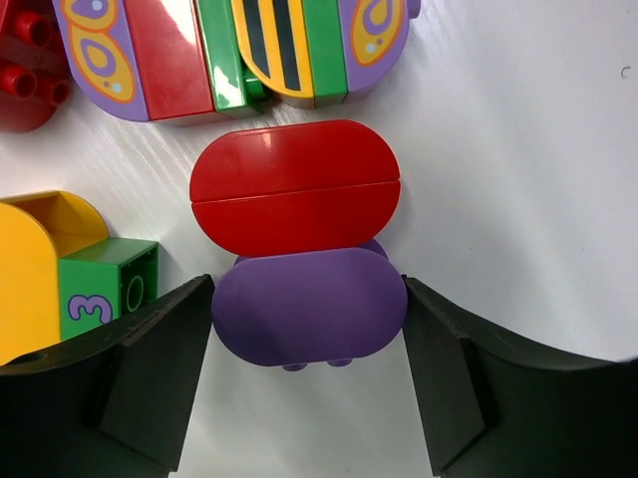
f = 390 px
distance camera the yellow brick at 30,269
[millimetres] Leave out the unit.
122
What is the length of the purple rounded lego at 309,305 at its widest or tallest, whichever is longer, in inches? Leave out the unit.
2.3
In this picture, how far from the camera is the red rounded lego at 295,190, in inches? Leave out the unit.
4.4
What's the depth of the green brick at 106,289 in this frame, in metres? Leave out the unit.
0.124
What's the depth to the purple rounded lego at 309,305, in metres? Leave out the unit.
0.118
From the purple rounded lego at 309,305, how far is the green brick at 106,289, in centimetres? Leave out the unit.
6.5
